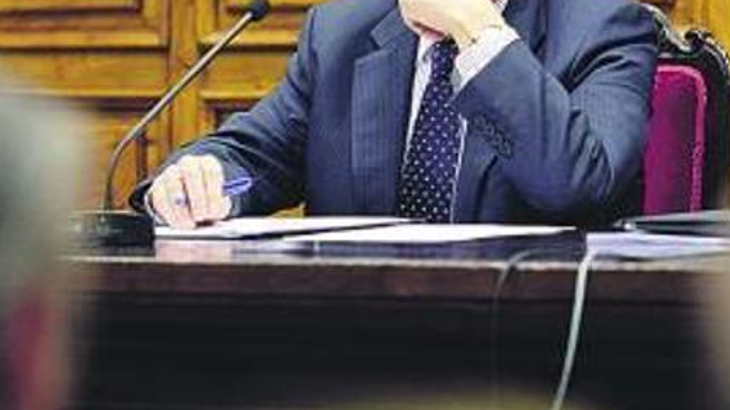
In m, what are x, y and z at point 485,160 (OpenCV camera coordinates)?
(0.15, -0.06, 5.46)

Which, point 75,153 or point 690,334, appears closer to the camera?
point 75,153

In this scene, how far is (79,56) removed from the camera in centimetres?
894

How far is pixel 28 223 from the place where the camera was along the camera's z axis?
122 centimetres

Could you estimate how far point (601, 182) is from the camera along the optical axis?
17.3ft

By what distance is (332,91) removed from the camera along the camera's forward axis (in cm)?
580

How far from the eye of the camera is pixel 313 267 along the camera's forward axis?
3623mm

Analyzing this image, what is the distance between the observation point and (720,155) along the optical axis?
5.74m

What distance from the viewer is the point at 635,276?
11.2 feet

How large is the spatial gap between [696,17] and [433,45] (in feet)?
8.80

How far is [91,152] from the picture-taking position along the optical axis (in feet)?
4.69

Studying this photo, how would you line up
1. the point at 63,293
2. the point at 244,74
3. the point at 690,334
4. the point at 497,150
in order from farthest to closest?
the point at 244,74 → the point at 497,150 → the point at 690,334 → the point at 63,293

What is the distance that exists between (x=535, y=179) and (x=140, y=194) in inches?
21.4

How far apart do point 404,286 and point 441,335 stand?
0.17ft

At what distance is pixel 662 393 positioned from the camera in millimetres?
3386

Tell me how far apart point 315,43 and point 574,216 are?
2.54 feet

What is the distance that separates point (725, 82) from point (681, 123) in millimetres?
79

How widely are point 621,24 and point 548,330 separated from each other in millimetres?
2267

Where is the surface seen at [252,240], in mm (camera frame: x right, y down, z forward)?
(-114, 36, 4469)

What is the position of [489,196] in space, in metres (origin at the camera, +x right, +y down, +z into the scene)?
(0.15, -0.01, 5.44)

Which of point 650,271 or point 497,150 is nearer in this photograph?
point 650,271

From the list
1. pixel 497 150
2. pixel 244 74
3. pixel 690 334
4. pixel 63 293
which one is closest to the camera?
pixel 63 293

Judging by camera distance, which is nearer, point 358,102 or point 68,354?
point 68,354
